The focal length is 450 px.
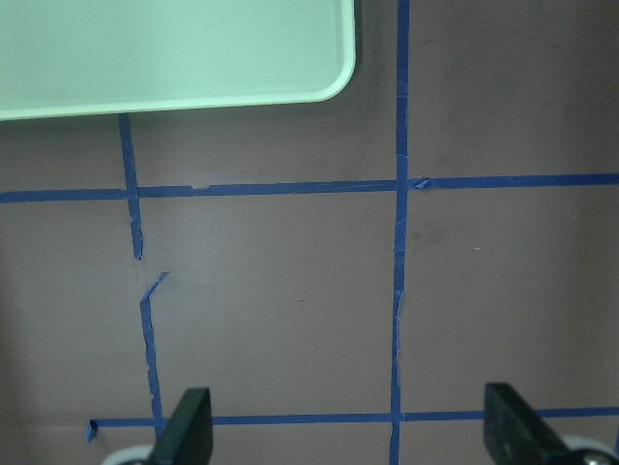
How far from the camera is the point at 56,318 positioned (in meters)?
0.440

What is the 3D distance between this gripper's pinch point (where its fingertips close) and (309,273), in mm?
269

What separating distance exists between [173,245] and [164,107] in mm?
126

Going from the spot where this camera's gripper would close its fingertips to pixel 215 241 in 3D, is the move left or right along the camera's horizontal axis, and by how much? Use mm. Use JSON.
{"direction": "left", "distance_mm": 102}

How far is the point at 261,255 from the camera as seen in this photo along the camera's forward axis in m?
0.423

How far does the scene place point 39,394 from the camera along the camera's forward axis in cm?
46.1

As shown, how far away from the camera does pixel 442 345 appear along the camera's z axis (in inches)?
17.59

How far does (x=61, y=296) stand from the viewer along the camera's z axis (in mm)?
434

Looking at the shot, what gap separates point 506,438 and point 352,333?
12.53 inches

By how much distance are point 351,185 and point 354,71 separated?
98mm

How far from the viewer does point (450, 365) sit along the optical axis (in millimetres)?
453

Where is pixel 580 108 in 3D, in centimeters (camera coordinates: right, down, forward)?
(23.5, -11.0, 39.0)

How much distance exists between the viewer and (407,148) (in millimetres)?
399

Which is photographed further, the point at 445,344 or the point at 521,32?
the point at 445,344

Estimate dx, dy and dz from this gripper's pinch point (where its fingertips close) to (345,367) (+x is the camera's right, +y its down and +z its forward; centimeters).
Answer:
(2.3, 7.7, 29.3)

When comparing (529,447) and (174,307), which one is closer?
(529,447)

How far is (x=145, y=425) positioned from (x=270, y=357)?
15.5 centimetres

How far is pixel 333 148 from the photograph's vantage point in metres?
0.399

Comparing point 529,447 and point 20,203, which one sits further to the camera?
point 20,203

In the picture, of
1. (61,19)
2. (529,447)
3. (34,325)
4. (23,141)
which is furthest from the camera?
(34,325)

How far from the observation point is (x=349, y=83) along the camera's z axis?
0.385 meters

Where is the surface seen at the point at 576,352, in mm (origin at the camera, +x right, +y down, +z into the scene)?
(267, 118, 449)

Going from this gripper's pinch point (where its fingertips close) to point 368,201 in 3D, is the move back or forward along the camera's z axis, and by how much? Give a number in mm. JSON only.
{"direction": "forward", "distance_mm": 251}

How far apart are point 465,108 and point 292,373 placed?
30.0cm

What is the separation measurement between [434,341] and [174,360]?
0.856 feet

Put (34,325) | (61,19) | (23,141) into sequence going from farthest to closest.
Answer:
(34,325)
(23,141)
(61,19)

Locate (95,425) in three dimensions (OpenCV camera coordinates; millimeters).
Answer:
(-227, 201, 470)
